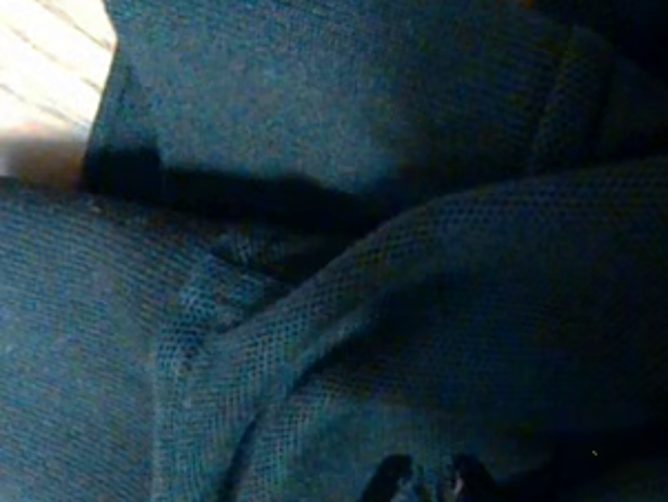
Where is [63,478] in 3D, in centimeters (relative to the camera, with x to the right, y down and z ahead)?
(-4.5, 3.8, 12.9)

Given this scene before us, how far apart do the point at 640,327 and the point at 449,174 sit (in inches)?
1.27

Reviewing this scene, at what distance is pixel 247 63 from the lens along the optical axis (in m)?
0.10

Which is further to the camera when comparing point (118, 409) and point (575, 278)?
point (118, 409)

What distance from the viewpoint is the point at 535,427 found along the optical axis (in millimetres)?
95

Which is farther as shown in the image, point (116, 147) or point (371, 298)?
point (116, 147)

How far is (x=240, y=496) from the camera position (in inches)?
4.08

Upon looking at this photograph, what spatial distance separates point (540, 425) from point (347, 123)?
49 millimetres

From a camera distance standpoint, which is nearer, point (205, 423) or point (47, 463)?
point (205, 423)

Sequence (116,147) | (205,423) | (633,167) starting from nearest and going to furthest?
(633,167) < (205,423) < (116,147)

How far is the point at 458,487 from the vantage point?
3.15 inches

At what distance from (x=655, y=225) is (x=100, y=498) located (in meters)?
0.10

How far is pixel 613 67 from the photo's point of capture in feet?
0.29

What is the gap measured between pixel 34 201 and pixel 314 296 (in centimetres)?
5.1

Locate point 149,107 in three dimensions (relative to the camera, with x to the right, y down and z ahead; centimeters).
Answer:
(-2.8, -2.2, 11.4)

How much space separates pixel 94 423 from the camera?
0.12 m

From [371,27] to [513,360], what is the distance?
4.7cm

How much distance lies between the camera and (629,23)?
0.09 m

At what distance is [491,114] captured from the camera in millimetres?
93

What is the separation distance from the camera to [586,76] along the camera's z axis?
0.291ft

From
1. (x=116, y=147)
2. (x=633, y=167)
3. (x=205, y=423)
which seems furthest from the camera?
(x=116, y=147)

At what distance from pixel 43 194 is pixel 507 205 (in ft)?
0.24

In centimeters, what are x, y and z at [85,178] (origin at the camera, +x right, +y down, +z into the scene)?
(-4.3, -1.3, 13.2)
